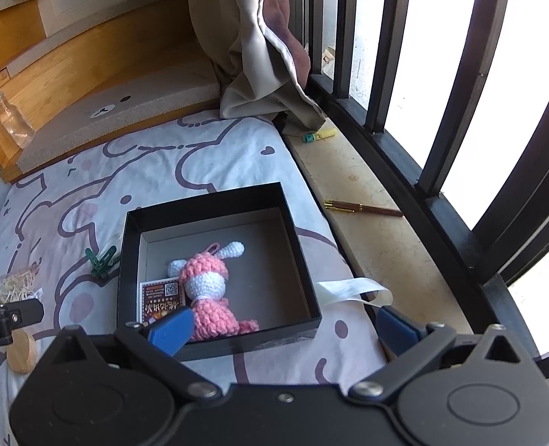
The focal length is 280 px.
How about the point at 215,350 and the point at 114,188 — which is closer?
the point at 215,350

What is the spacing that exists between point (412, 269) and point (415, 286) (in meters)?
0.029

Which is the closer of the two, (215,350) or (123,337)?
(123,337)

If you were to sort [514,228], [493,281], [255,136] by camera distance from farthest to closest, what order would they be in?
[255,136]
[493,281]
[514,228]

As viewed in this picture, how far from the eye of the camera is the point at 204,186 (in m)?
0.432

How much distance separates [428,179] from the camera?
0.315 m

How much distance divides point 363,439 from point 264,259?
309 mm

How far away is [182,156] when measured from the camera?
0.487m

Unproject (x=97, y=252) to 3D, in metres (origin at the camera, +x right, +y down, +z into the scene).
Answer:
(-0.266, 0.041, 0.361)

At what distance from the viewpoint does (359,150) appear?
1.476ft

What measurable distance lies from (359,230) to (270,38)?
1.236ft

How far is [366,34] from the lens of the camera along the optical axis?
368 millimetres

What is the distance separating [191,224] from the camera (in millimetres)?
362

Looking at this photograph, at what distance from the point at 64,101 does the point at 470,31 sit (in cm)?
90.7

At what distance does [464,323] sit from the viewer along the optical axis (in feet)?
1.057

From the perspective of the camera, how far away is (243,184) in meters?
0.433

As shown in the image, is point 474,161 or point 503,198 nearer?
point 503,198

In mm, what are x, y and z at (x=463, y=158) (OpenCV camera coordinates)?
(234, -85, 291)

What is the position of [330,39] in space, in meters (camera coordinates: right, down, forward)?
(0.115, -0.395, 0.505)

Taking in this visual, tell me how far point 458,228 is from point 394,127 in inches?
7.61

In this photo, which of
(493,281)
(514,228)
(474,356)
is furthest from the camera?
(493,281)

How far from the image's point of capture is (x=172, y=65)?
65.2 centimetres

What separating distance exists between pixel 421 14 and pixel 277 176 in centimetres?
32.6
